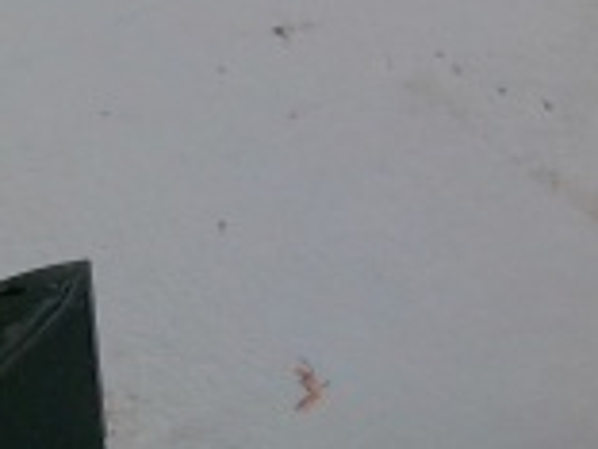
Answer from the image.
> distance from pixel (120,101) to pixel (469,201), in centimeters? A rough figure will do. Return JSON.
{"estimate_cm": 11}
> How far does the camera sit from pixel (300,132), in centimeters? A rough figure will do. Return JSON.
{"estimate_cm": 24}
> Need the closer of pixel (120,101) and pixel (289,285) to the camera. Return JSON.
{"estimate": "pixel (289,285)"}
